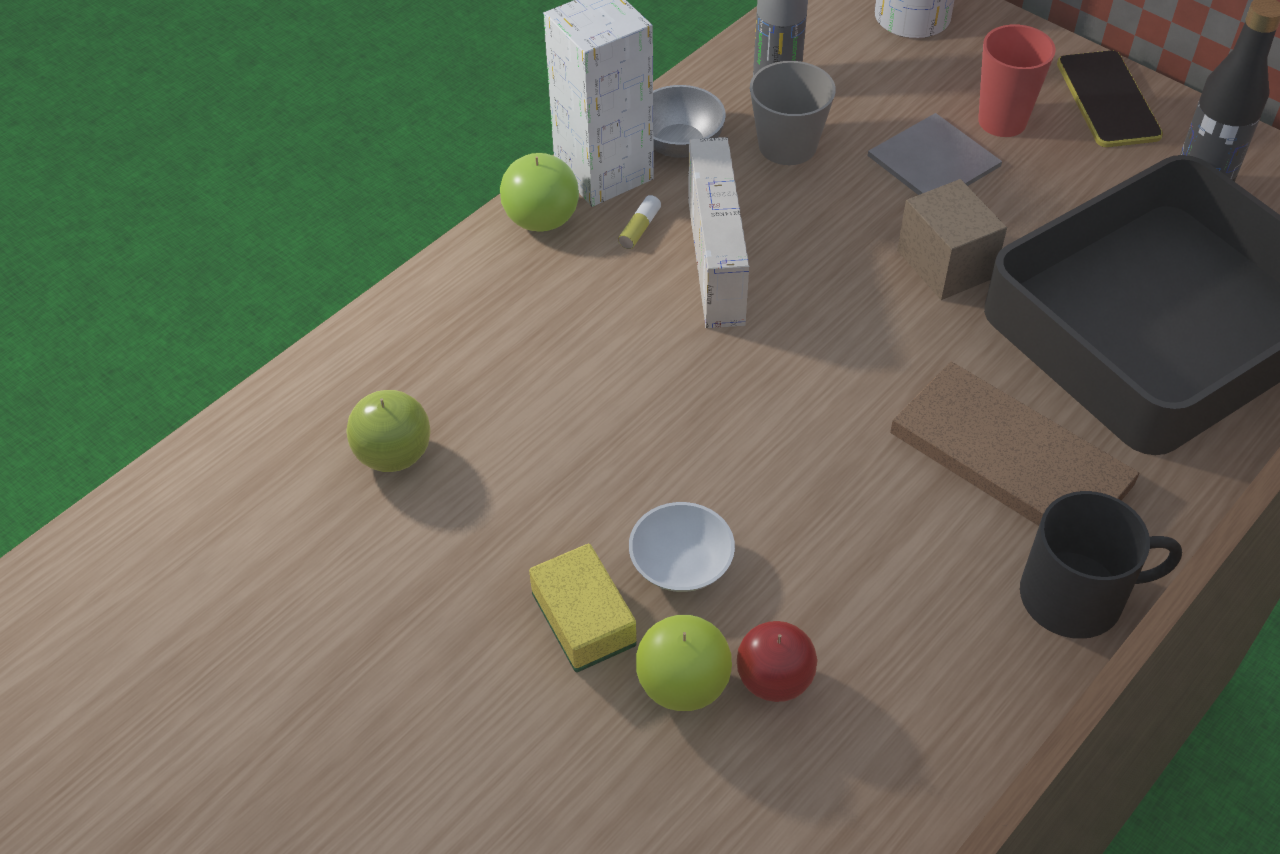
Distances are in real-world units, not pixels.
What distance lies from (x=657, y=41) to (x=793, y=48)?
1669mm

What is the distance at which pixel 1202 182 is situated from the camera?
1.52 m

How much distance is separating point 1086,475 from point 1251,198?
14.44 inches

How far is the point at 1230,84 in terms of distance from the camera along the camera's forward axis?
4.746ft

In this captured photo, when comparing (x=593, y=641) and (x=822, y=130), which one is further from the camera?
(x=822, y=130)

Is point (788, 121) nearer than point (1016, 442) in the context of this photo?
No

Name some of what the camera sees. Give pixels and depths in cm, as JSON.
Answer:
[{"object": "bowl", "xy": [684, 118], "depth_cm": 164.9}, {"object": "box", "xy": [1005, 445], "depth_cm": 135.0}]

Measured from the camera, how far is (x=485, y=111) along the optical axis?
310.5 centimetres

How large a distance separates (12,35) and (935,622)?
277.0 cm

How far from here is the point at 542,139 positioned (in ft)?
10.00

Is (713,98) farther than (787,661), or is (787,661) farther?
(713,98)

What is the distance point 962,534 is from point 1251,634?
36.22 inches

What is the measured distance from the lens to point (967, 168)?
159.6 cm

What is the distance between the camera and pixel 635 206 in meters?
1.58

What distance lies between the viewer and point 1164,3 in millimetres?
1666

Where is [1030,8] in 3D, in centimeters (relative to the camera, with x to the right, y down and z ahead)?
(46.3, -49.6, 179.4)

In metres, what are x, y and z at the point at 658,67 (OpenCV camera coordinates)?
(0.039, -0.757, 3.187)

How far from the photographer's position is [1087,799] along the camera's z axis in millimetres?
1364
